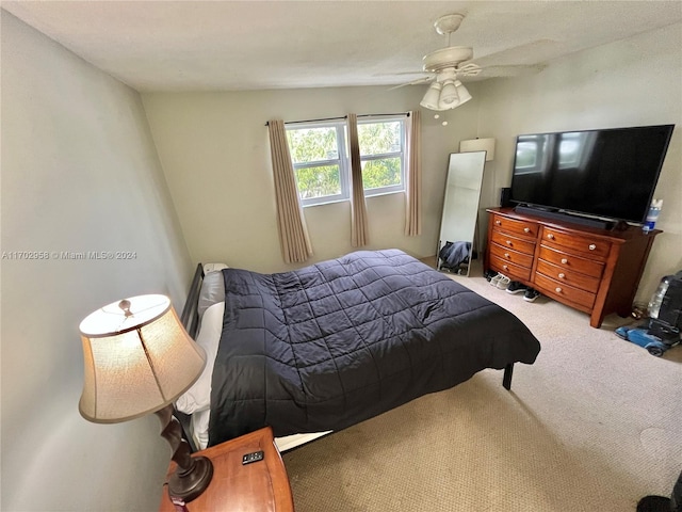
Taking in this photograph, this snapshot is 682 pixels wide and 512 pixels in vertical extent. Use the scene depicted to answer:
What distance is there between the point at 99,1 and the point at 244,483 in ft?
5.66

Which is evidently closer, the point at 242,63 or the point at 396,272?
the point at 242,63

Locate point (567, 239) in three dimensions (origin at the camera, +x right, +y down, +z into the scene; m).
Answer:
(1.96, -0.14, 2.43)

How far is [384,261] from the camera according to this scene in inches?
101

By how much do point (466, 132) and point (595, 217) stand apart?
1845mm

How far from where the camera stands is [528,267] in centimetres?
287

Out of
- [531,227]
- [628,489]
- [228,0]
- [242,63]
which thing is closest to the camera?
[228,0]

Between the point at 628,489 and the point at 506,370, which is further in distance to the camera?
the point at 506,370

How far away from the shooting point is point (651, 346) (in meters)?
2.09

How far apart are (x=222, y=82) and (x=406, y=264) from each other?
7.04ft

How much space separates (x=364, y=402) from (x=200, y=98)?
2.89m

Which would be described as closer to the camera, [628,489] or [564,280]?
[628,489]

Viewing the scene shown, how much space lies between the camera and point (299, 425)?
133cm

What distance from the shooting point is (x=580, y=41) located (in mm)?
2133

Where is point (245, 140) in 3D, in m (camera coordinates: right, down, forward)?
(-0.97, -1.17, 2.85)

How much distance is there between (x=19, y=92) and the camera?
0.94 meters

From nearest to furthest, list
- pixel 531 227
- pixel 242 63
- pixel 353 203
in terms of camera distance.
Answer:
pixel 242 63, pixel 531 227, pixel 353 203

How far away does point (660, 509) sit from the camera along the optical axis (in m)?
1.22

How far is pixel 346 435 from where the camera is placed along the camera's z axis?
1.70 metres

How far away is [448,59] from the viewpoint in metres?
1.31

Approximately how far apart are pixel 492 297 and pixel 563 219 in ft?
3.21

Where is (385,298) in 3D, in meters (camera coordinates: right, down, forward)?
(0.31, 0.30, 2.00)

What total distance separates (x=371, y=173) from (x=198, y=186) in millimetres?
1946
